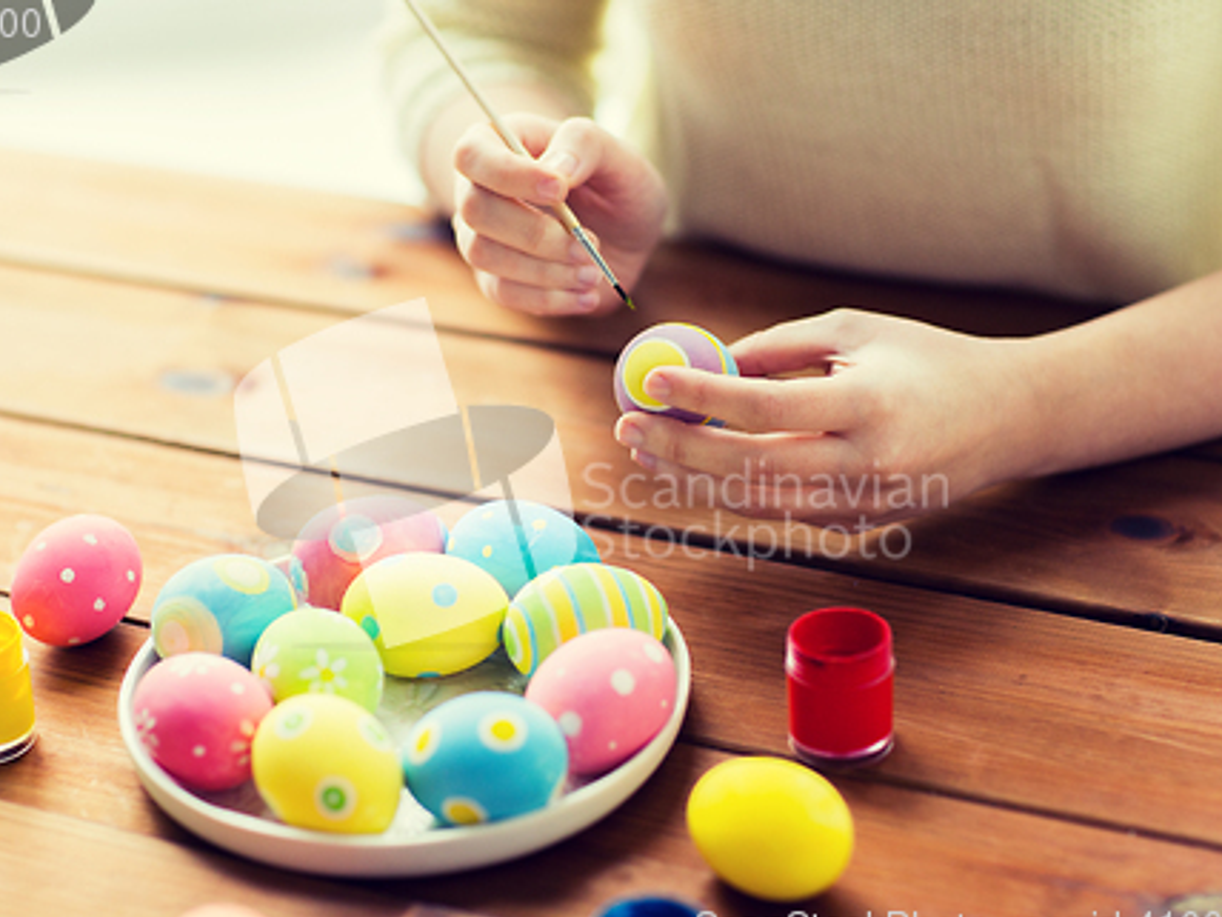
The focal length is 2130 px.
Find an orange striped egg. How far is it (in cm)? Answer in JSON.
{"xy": [578, 609], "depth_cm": 76.5}
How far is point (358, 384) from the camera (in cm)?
99.7
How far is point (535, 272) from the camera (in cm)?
94.2
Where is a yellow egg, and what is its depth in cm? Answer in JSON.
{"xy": [426, 612], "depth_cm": 77.0}
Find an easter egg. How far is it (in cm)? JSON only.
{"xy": [772, 827], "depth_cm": 68.6}
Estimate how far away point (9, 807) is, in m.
0.737
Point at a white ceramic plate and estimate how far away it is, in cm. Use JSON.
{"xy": [409, 827], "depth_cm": 71.5}
